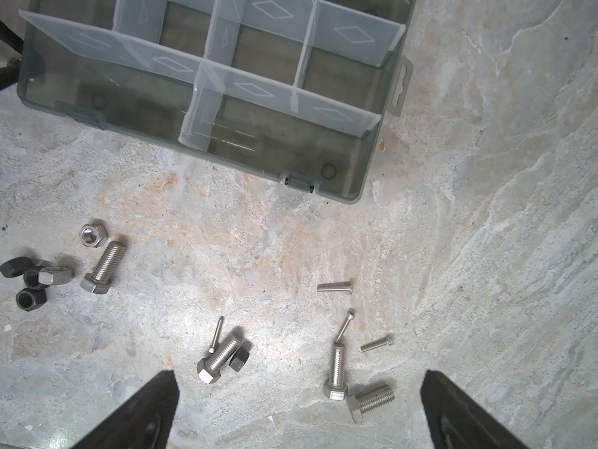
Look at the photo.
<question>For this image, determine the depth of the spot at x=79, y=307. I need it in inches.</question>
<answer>10.6 in</answer>
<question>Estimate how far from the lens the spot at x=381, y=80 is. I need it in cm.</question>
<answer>25.0 cm</answer>
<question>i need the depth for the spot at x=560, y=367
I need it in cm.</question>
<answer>26.9 cm</answer>
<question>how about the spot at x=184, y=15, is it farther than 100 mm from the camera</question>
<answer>yes</answer>
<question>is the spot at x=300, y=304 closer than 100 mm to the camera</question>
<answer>no</answer>
